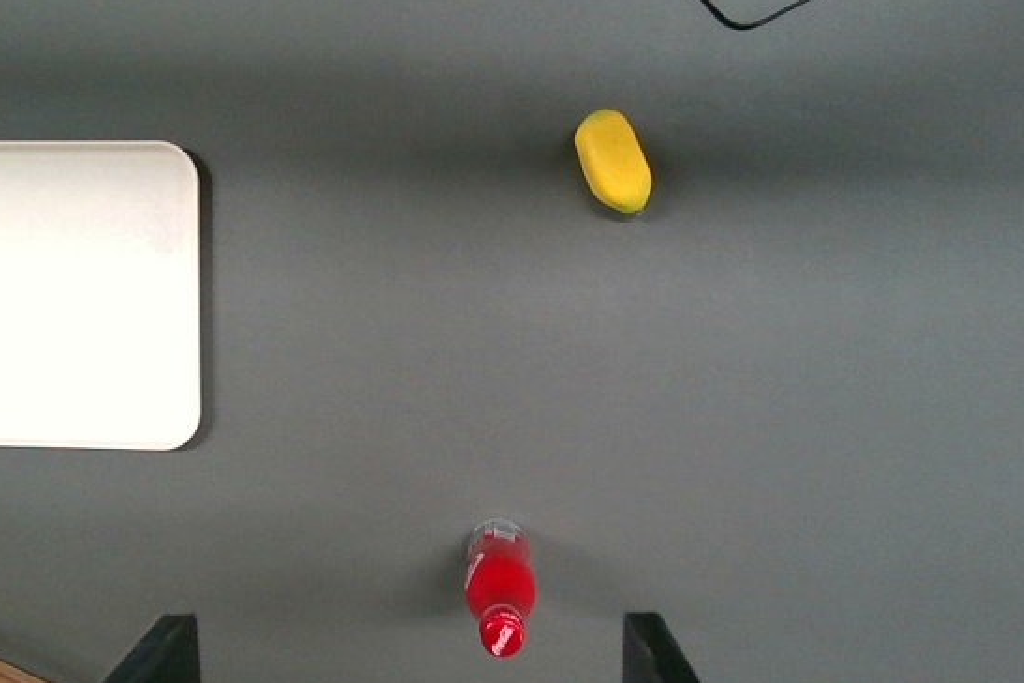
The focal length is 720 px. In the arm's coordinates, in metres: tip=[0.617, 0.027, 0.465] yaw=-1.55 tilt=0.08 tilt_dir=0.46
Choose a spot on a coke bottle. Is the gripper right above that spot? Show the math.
Coke bottle: pixel (498, 590)
Where the gripper would land: (460, 407)
Offset right in the picture ≈ 0.028 m
Offset up in the picture ≈ -0.114 m
Picture right, in the arm's axes = (cos(yaw), sin(yaw)) = (cos(-1.55), sin(-1.55)) = (0.021, -1.000)
Picture up, in the arm's axes = (-sin(yaw), cos(yaw)) = (1.000, 0.021)
Move = offset right × picture right + offset up × picture up = 0.028 × (0.021, -1.000) + (-0.114) × (1.000, 0.021) = (-0.113, -0.030) m
Target = tip + move = (0.617, 0.027) + (-0.113, -0.030) = (0.504, -0.003) m
Distance to move = √((-0.113)² + (-0.030)²) = 0.117 m
Lined up (within 0.02 m)? 0.117 ≥ 0.02, so no
